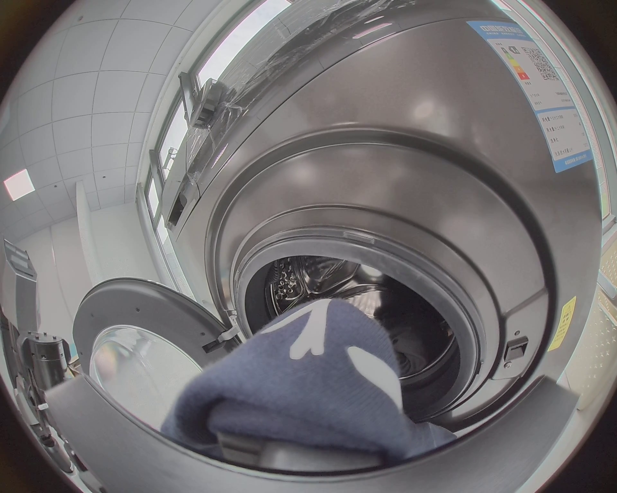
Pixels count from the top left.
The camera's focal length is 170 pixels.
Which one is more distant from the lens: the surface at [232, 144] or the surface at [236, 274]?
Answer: the surface at [236, 274]
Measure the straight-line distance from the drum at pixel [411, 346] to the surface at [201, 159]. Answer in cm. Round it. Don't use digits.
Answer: forty-two centimetres
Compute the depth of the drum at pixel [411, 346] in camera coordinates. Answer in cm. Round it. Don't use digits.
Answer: twenty-three centimetres
